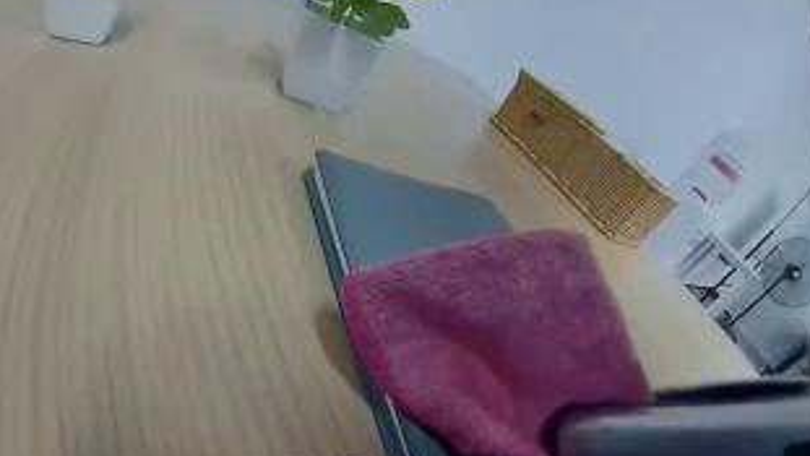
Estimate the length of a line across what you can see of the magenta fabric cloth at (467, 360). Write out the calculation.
Real size ~ 7.7 cm
Endpoints: (381, 386), (621, 316)
Size in pixels = sqrt((621 - 381)**2 + (386 - 316)**2) = 250 px
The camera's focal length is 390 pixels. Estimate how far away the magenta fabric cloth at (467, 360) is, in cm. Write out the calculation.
Distance = focal length * real size / size in pixels = 390 * 7.7 / 250 = 12.0 cm
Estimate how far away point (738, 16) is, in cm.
121.1
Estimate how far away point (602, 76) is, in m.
1.206
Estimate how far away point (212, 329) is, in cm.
12.3
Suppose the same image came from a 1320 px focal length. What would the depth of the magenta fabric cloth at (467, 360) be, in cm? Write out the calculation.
Distance = focal length * real size / size in pixels = 1320 * 7.7 / 250 = 40.7 cm
